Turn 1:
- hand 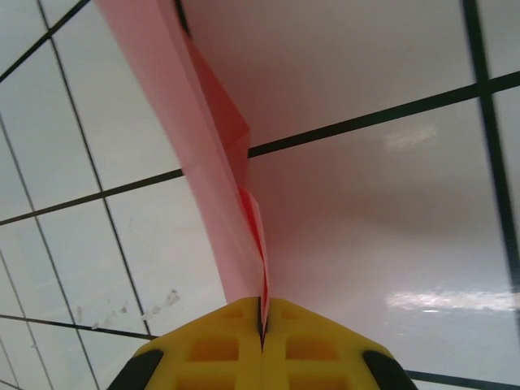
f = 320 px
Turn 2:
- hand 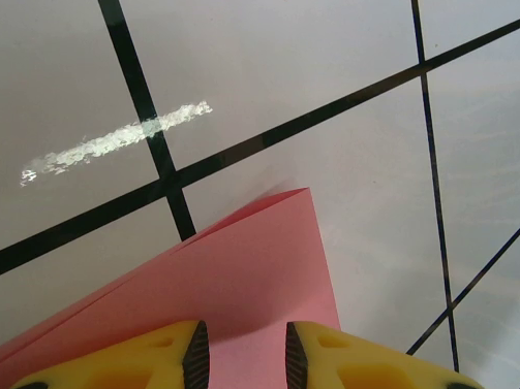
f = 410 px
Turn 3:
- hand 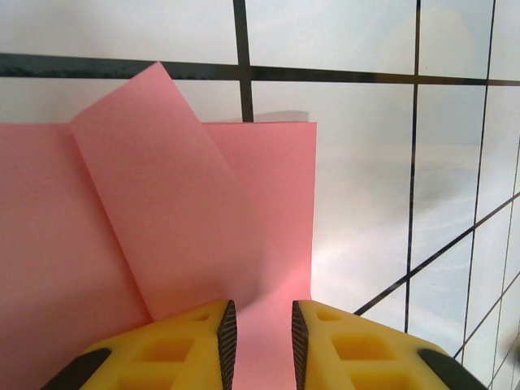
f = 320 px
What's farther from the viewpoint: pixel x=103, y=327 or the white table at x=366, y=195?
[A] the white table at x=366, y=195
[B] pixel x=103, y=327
[A]
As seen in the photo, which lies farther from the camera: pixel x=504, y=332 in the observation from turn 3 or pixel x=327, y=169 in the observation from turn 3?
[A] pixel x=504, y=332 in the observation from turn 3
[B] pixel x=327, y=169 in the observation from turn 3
[A]
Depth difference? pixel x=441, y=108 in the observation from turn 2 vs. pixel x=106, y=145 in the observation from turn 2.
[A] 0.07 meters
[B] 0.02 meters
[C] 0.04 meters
[A]
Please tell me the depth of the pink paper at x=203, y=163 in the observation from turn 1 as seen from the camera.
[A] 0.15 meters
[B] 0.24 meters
[A]
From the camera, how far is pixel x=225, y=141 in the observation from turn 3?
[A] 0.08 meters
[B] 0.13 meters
[A]
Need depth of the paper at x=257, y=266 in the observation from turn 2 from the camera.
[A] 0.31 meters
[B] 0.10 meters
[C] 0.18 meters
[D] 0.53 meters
[B]
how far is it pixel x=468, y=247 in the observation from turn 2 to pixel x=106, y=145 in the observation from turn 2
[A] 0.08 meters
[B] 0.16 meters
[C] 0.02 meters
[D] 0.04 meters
[B]
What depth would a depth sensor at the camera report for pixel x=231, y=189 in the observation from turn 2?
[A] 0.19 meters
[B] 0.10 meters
[B]
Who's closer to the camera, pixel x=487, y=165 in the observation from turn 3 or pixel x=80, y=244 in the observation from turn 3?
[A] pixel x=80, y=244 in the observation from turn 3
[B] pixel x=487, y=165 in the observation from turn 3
[A]
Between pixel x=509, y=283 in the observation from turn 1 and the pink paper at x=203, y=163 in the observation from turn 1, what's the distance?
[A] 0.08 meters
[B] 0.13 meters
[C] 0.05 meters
[B]
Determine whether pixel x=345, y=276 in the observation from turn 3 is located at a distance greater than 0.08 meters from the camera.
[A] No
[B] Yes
[B]
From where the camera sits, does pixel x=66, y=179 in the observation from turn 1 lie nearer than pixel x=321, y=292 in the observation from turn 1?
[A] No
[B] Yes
[A]
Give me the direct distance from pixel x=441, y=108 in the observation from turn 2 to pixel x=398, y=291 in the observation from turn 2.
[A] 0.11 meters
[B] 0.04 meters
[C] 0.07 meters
[C]
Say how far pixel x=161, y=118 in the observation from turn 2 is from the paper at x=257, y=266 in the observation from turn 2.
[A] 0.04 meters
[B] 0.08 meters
[A]
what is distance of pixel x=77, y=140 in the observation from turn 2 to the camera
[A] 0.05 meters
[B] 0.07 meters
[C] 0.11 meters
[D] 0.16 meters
[B]
